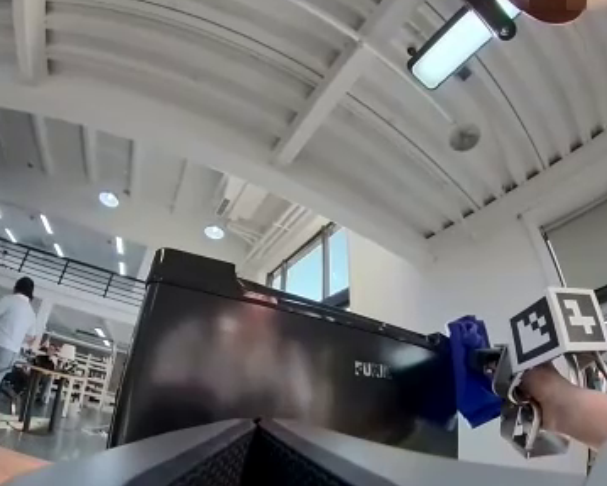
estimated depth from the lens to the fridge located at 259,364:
17.0 cm.
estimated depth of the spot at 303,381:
18.1 cm.
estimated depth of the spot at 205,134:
169.8 cm.
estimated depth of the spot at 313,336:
20.6 cm.
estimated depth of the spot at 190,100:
165.2 cm.
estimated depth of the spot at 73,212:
417.5 cm.
